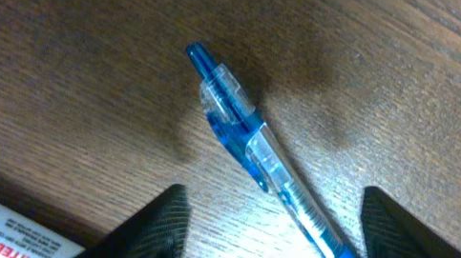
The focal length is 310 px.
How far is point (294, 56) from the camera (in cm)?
10.3
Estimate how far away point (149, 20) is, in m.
0.097
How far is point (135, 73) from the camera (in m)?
0.100
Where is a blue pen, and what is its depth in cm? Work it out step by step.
Pixel: (239, 126)
Endpoints: (245, 168), (279, 145)
Size in the image = sqrt((279 - 245)^2 + (168 - 145)^2) = 41 px
Real size ≈ 1.4 cm
Distance = focal length * real size / size in the image = 310 * 1.4 / 41 = 10.6 cm
